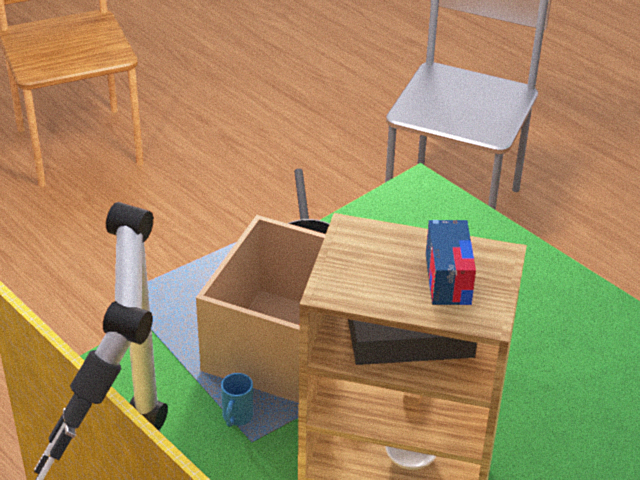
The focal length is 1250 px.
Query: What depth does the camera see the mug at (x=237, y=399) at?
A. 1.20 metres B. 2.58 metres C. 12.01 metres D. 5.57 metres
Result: B
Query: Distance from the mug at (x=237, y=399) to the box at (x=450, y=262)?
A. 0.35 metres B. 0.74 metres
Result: B
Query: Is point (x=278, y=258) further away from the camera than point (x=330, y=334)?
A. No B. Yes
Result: B
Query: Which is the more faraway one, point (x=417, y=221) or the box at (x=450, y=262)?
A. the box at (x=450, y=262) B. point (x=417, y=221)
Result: B
